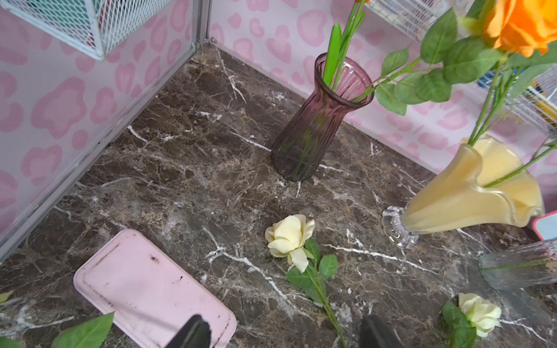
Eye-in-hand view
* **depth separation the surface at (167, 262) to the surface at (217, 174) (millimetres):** 121
